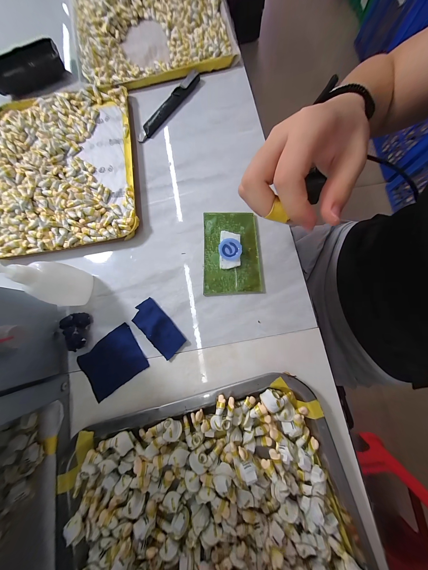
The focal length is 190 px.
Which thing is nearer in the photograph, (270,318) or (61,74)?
(270,318)

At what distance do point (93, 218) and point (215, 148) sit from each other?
18.8 cm

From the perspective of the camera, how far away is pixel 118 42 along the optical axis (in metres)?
0.302

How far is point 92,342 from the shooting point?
22.4 cm

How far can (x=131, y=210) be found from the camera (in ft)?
0.807

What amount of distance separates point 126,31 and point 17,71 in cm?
18.0

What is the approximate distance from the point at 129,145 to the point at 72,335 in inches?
10.32

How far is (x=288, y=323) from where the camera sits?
0.219m

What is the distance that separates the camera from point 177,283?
0.766 ft

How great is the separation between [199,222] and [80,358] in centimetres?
21.6

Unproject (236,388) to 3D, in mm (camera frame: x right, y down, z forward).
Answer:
(23, 106, 195)

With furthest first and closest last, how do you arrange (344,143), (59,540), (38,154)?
(38,154)
(59,540)
(344,143)

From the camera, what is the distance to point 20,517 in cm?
17.1

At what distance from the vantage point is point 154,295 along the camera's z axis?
0.233m

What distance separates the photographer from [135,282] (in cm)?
23.5

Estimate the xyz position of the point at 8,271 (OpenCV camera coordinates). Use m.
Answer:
(-0.168, -0.011, 0.157)

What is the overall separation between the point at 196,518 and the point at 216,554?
42 mm

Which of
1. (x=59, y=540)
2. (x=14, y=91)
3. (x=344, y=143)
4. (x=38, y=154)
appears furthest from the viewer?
(x=14, y=91)

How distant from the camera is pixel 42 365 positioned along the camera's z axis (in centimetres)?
19.3

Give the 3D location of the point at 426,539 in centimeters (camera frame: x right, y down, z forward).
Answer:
(74.7, 89.5, 67.3)

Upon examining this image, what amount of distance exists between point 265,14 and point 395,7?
2.190 ft

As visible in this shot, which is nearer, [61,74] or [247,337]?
[247,337]
